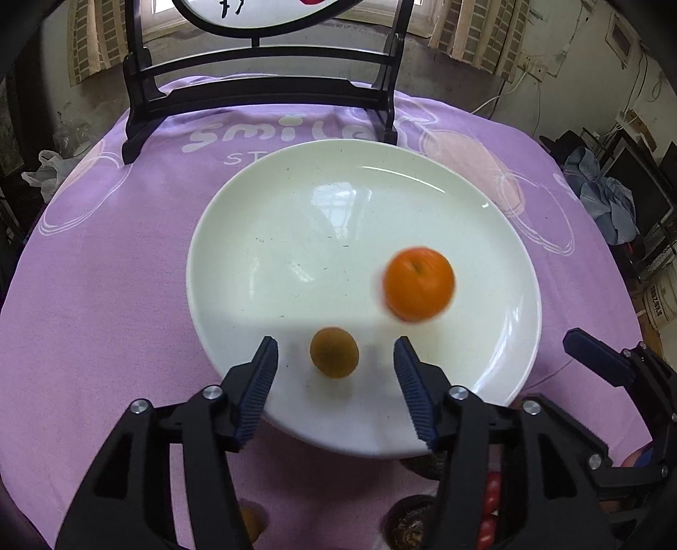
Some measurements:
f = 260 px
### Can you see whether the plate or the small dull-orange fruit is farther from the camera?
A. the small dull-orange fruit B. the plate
B.

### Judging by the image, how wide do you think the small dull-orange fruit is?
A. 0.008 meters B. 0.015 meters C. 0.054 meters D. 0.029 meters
D.

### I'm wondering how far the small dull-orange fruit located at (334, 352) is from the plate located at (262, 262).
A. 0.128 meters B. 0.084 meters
B.

